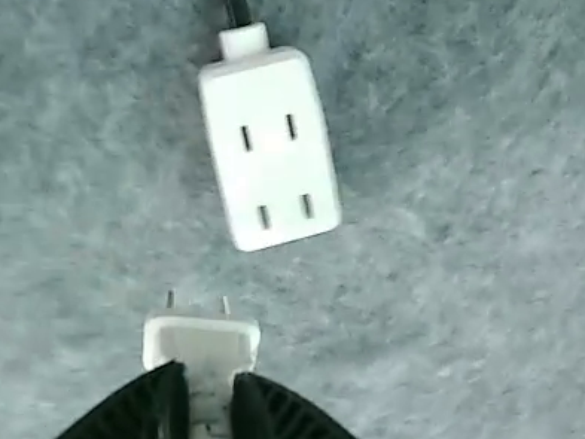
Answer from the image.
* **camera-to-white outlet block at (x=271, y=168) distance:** 18 centimeters
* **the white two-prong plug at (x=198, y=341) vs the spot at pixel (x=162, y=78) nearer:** the white two-prong plug at (x=198, y=341)
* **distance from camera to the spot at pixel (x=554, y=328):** 28 centimeters
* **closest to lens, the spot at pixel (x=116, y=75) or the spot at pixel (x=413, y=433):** the spot at pixel (x=116, y=75)
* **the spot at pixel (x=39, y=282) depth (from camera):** 20 centimeters
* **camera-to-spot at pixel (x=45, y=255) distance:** 20 centimeters
